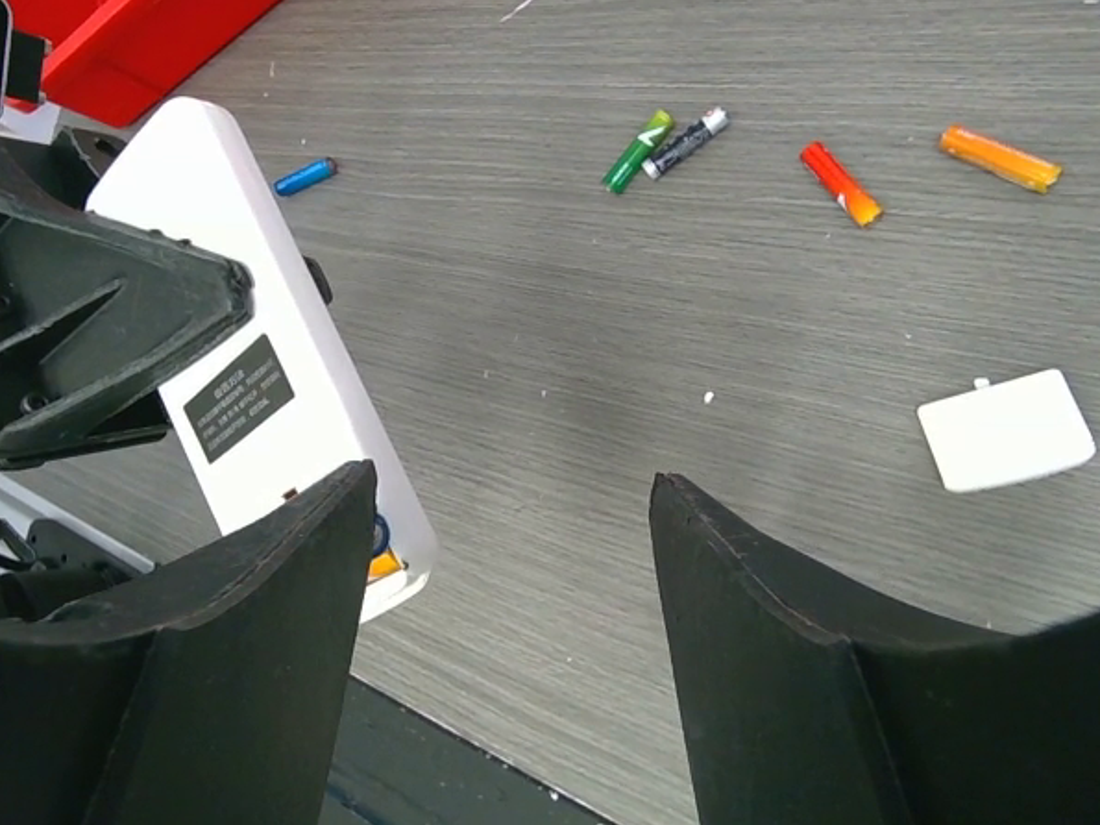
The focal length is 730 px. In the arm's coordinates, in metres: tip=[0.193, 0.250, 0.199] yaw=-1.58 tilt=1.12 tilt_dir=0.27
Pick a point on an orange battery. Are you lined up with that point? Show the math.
Orange battery: at (1025, 169)
Going straight down, the gripper lands at: (726, 507)
Gap right in the picture ~ 0.117 m
Gap up in the picture ~ 0.122 m
Picture right, in the arm's axes = (cos(yaw), sin(yaw)) = (cos(-1.58), sin(-1.58)) = (-0.009, -1.000)
Picture up, in the arm's axes = (-sin(yaw), cos(yaw)) = (1.000, -0.009)
Move = gap right * picture right + gap up * picture up = 0.117 * (-0.009, -1.000) + 0.122 * (1.000, -0.009) = (0.121, -0.118) m
New position = tip + move = (0.193, 0.250) + (0.121, -0.118) = (0.314, 0.132) m
Distance to move = sqrt(0.121**2 + (-0.118)**2) = 0.169 m
Lined up (within 0.02 m)? 0.169 >= 0.02, so no
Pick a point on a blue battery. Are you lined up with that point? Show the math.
Blue battery: at (309, 176)
Going straight down, the gripper lands at: (726, 507)
Gap right in the picture ~ -0.236 m
Gap up in the picture ~ 0.198 m
Picture right, in the arm's axes = (cos(yaw), sin(yaw)) = (cos(-1.58), sin(-1.58)) = (-0.009, -1.000)
Picture up, in the arm's axes = (-sin(yaw), cos(yaw)) = (1.000, -0.009)
Move = gap right * picture right + gap up * picture up = -0.236 * (-0.009, -1.000) + 0.198 * (1.000, -0.009) = (0.200, 0.234) m
New position = tip + move = (0.193, 0.250) + (0.200, 0.234) = (0.393, 0.484) m
Distance to move = sqrt(0.200**2 + 0.234**2) = 0.308 m
Lined up (within 0.02 m)? 0.308 >= 0.02, so no
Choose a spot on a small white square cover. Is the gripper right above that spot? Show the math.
Small white square cover: at (1015, 431)
Going straight down, the gripper lands at: (726, 507)
Gap right in the picture ~ 0.106 m
Gap up in the picture ~ 0.026 m
Picture right, in the arm's axes = (cos(yaw), sin(yaw)) = (cos(-1.58), sin(-1.58)) = (-0.009, -1.000)
Picture up, in the arm's axes = (-sin(yaw), cos(yaw)) = (1.000, -0.009)
Move = gap right * picture right + gap up * picture up = 0.106 * (-0.009, -1.000) + 0.026 * (1.000, -0.009) = (0.025, -0.106) m
New position = tip + move = (0.193, 0.250) + (0.025, -0.106) = (0.218, 0.144) m
Distance to move = sqrt(0.025**2 + (-0.106)**2) = 0.109 m
Lined up (within 0.02 m)? 0.109 >= 0.02, so no
